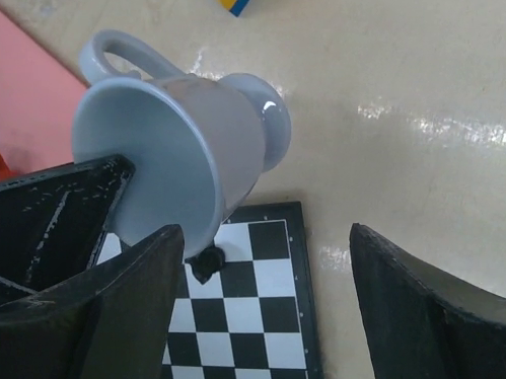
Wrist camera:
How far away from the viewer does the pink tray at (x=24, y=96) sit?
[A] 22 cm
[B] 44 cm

[B] 44 cm

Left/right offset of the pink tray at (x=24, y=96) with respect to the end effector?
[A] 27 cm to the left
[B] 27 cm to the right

[A] 27 cm to the left

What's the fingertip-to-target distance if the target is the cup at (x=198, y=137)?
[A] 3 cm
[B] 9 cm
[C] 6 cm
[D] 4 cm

[D] 4 cm

